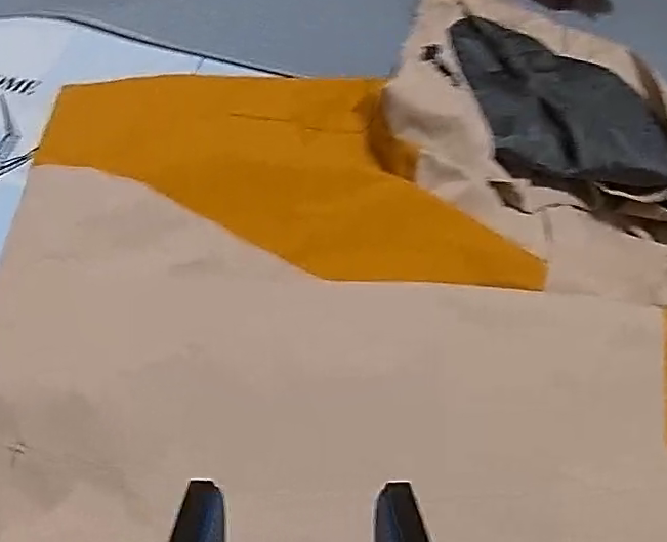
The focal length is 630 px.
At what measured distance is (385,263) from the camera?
0.935 ft

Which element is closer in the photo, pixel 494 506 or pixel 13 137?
pixel 494 506

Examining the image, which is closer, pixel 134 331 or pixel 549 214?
pixel 134 331

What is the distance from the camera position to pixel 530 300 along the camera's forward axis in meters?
0.288

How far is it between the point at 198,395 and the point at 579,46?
387 mm

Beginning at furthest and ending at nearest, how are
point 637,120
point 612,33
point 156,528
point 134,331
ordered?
point 612,33 → point 637,120 → point 134,331 → point 156,528

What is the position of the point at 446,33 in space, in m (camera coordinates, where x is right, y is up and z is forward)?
(0.085, 0.179, 0.445)

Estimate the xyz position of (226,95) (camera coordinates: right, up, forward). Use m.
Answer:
(-0.059, 0.100, 0.345)

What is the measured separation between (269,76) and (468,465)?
250 mm

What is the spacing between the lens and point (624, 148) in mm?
357

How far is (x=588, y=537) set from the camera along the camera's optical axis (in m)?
0.244

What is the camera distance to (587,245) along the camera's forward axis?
1.145 ft

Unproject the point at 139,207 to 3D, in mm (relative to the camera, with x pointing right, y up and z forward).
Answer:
(-83, 28, 263)

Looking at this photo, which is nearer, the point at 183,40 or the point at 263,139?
the point at 263,139

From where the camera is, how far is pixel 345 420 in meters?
0.249

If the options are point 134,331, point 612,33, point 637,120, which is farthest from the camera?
point 612,33

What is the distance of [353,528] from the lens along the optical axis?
0.223 meters

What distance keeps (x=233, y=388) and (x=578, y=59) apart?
0.346 metres

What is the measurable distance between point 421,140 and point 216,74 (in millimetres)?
141

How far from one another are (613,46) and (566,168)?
0.493 ft

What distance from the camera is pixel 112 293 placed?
0.784 ft

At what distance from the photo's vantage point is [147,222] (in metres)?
0.260

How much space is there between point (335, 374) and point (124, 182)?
12.5 cm
